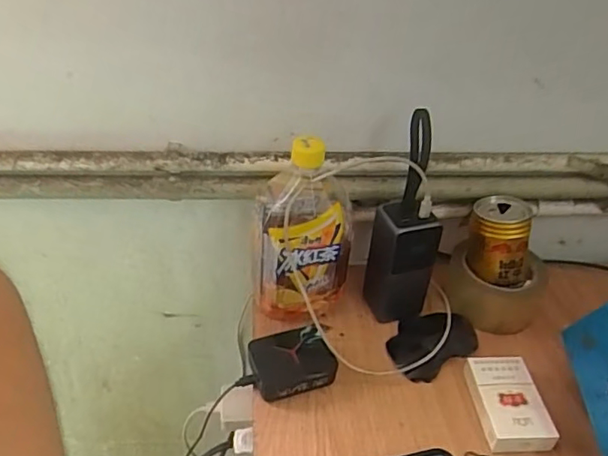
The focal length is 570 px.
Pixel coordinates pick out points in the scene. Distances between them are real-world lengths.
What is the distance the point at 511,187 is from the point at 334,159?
0.21 meters

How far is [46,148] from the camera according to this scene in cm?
56.3

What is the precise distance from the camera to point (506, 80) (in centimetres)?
60.0

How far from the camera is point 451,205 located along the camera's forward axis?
0.65 metres

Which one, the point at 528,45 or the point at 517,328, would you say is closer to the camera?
the point at 528,45

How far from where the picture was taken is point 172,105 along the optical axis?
568 millimetres

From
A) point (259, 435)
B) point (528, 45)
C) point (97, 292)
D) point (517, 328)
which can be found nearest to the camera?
point (259, 435)

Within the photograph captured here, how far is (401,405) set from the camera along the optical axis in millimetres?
537

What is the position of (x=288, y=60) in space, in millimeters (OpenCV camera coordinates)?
(-15, -161, 545)

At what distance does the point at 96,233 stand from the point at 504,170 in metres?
0.47

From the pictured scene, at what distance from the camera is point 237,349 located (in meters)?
0.80

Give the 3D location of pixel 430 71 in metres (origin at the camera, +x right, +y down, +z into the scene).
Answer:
(0.130, -0.160, 0.579)

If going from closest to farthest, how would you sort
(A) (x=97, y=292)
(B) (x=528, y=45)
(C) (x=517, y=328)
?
(B) (x=528, y=45), (C) (x=517, y=328), (A) (x=97, y=292)

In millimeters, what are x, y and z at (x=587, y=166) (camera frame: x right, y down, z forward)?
(315, -68, 629)

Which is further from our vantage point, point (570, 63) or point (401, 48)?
point (570, 63)

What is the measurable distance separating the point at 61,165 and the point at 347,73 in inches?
11.69

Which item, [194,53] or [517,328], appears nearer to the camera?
[194,53]

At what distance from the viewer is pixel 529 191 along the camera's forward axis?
2.122 ft

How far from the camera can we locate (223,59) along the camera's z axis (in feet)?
1.78

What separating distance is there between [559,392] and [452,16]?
378 mm

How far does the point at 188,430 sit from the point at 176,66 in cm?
38.5

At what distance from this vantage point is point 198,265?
68.8 centimetres

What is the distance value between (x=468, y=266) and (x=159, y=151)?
35.4 centimetres
